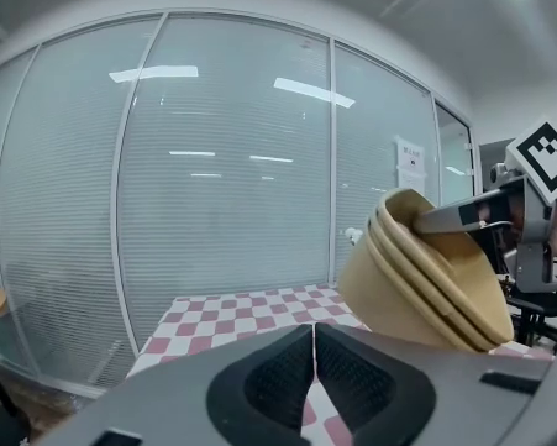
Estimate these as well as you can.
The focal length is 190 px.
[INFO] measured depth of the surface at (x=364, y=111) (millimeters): 1037
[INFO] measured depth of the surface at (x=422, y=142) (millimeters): 1173
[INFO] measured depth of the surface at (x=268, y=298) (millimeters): 809
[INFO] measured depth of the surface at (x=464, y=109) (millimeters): 1373
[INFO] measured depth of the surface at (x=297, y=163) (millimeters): 950
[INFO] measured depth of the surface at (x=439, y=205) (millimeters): 1229
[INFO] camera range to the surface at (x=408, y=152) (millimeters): 1128
